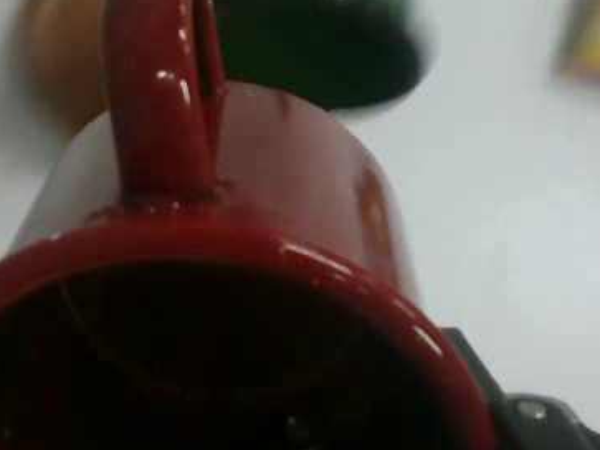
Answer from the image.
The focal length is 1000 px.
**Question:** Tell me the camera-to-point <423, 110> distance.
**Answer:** 0.471m

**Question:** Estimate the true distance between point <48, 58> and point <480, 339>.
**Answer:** 0.229m

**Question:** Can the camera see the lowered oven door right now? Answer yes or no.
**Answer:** no

